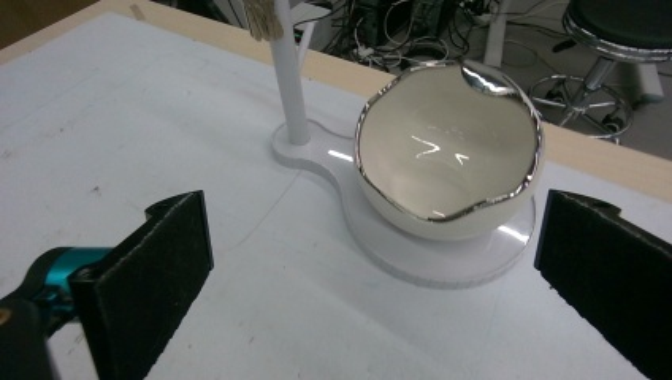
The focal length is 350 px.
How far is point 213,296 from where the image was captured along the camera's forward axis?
0.270m

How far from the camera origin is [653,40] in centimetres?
79.6

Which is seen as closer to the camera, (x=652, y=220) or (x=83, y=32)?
(x=652, y=220)

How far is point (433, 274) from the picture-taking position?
26.3 centimetres

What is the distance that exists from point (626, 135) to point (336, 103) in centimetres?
133.4

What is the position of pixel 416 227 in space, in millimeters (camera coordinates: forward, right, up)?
(237, 55, -26)

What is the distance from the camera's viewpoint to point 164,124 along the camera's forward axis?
38.8 cm

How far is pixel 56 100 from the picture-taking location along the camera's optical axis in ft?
1.391

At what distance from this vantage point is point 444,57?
1.530 metres

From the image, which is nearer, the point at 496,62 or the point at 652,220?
the point at 652,220

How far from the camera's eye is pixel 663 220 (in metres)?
0.298

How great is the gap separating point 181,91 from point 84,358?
301 mm

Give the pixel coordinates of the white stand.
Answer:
(431, 257)

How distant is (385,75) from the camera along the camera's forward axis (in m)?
0.440

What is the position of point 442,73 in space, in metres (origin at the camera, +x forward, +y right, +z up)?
(0.263, 0.082, 0.089)

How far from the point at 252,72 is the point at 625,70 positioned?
165.0cm

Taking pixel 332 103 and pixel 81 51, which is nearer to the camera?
pixel 332 103

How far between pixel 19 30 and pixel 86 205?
6.167 feet
